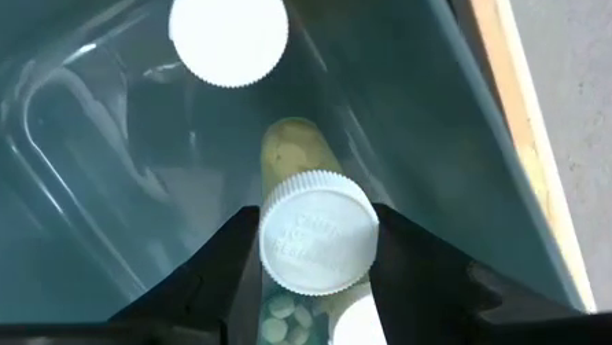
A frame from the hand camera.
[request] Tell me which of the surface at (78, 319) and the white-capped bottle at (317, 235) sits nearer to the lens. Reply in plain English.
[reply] Between the surface at (78, 319) and the white-capped bottle at (317, 235), the one that comes first in depth is the white-capped bottle at (317, 235).
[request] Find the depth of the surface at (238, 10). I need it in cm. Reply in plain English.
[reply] The surface at (238, 10) appears at a camera distance of 10.0 cm.
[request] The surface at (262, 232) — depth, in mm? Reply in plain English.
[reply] The surface at (262, 232) sits 91 mm from the camera.
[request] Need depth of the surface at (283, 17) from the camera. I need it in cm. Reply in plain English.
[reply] The surface at (283, 17) sits 10.2 cm from the camera.
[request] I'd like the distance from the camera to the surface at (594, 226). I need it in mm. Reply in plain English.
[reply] Relative to the camera, the surface at (594, 226) sits at a depth of 1112 mm.
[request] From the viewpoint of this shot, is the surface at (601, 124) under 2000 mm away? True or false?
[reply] true
